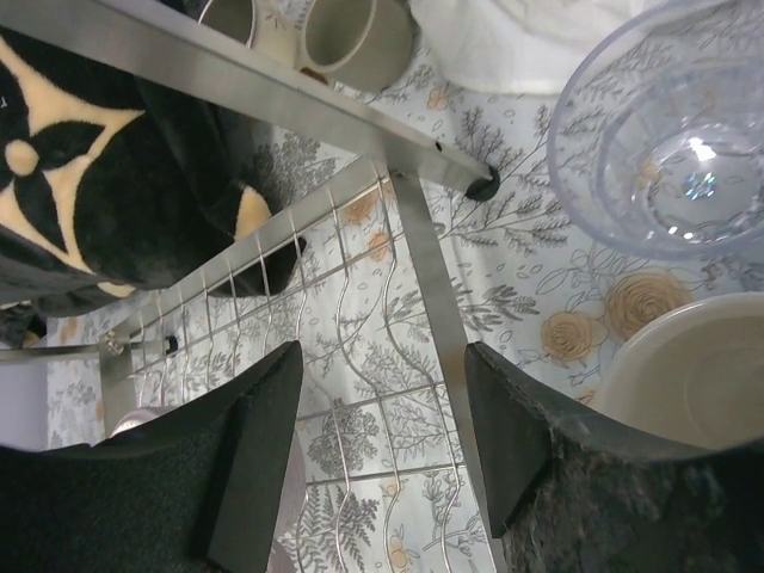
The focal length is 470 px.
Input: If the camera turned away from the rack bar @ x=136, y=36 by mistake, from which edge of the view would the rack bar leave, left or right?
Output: left
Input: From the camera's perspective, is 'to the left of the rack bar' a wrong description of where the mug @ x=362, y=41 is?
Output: yes
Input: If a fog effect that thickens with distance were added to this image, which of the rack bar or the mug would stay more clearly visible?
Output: the rack bar
